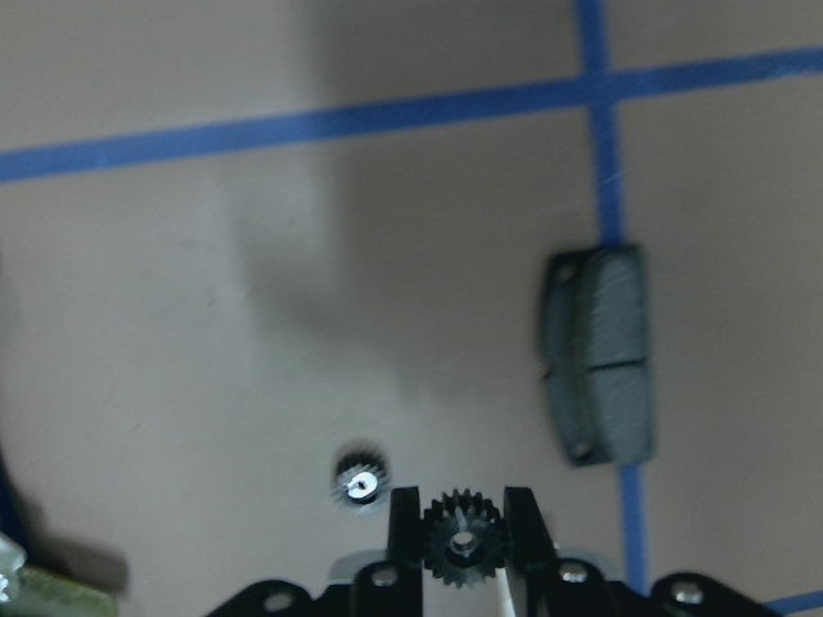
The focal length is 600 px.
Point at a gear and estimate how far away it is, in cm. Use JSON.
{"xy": [464, 523], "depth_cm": 13.8}
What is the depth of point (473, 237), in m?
0.22
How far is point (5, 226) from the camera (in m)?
0.20
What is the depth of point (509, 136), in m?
0.21
